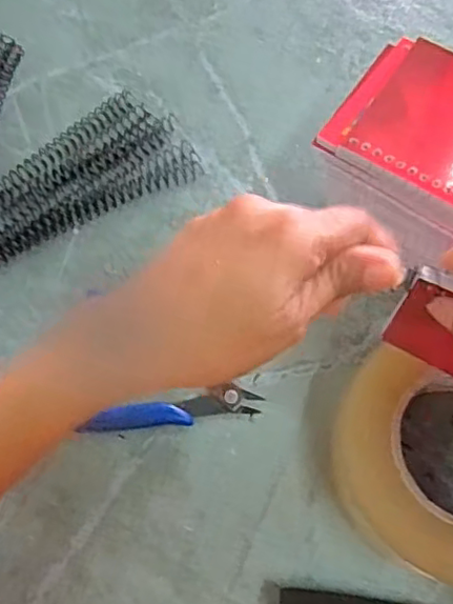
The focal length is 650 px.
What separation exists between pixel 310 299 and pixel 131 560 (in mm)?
199

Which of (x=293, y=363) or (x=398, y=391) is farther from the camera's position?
(x=293, y=363)

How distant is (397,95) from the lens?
332mm

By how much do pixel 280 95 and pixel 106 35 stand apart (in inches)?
5.67

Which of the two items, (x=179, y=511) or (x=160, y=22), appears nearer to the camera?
(x=179, y=511)

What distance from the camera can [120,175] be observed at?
0.440m

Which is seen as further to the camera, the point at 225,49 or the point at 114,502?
the point at 225,49

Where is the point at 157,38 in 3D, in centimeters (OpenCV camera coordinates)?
(-5.3, -20.0, 48.8)

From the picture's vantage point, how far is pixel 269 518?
361 millimetres

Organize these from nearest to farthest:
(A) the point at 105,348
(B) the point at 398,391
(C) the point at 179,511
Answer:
(A) the point at 105,348, (B) the point at 398,391, (C) the point at 179,511

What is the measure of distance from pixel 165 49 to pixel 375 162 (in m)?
0.238

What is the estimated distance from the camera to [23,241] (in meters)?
0.423

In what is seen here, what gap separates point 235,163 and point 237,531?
236 mm

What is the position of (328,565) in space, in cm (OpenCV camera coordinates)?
(5.4, 14.1, 35.2)

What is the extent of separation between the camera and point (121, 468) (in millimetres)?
376

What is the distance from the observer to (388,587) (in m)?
0.352

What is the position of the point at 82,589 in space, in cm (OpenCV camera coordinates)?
(-7.9, 15.7, 35.5)

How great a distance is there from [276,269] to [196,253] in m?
0.031

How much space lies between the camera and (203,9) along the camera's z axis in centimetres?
49.7

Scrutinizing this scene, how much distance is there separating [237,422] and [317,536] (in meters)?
0.076

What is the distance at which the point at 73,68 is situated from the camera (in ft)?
1.573

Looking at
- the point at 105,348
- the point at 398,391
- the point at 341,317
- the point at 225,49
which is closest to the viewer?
the point at 105,348

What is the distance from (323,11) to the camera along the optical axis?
49.3 cm
